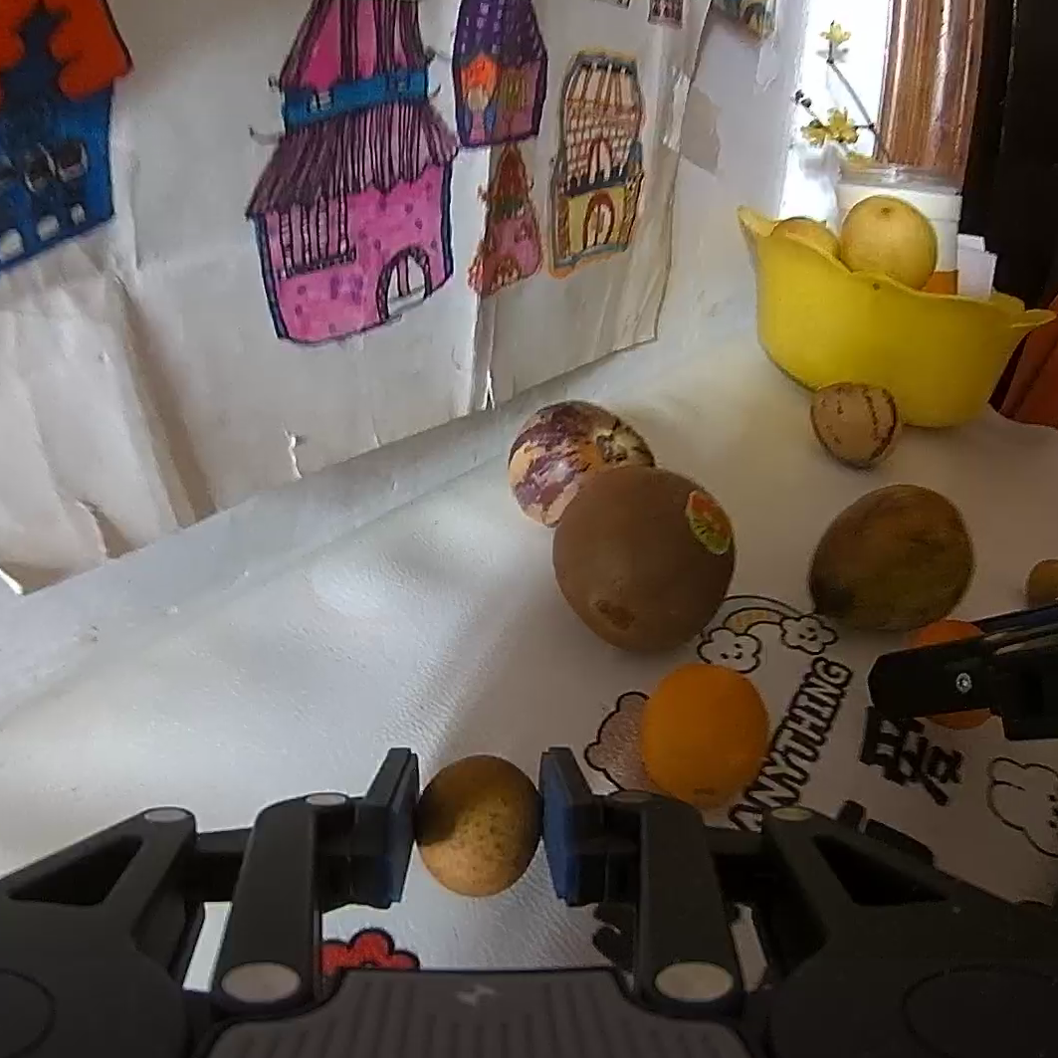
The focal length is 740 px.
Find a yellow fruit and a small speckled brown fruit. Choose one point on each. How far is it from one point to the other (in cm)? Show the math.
Yellow fruit: pixel (888, 238), depth ≈ 30.8 cm
Small speckled brown fruit: pixel (479, 813), depth ≈ 12.9 cm
Gap in the image plane ≈ 30.8 cm
Depth gap = 30.8 − 12.9 = 17.9 cm
Distance = √(gap in the image plane² + depth gap²) = √(30.8² + 17.9²) = 35.6 cm
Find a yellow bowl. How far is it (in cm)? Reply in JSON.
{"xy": [832, 323], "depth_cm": 37.1}
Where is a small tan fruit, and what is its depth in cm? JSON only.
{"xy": [855, 422], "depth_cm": 33.6}
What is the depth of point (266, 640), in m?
0.22
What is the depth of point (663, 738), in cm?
17.3
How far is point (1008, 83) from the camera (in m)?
0.46
